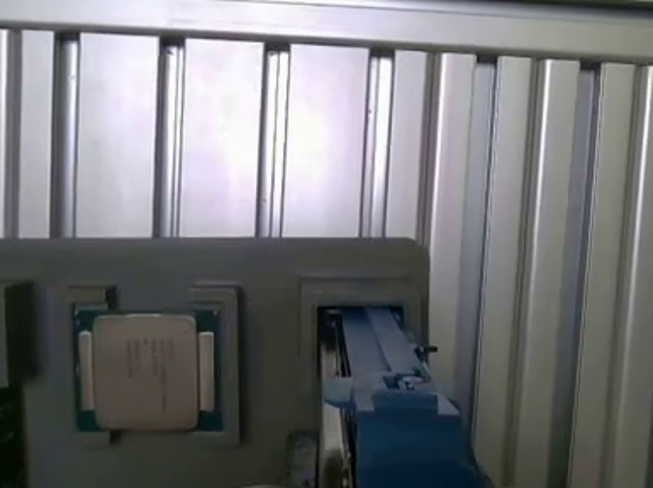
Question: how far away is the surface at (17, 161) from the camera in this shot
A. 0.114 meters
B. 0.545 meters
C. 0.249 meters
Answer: C

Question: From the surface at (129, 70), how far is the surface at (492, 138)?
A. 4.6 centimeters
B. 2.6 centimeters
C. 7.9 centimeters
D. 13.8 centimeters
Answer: D

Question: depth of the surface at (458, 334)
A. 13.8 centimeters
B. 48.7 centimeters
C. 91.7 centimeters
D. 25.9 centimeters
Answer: D

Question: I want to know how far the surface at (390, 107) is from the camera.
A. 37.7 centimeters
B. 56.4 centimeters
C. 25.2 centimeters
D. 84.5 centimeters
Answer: C

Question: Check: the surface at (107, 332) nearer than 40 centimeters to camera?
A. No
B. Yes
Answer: B

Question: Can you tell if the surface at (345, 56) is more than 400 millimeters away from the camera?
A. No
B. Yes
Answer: A

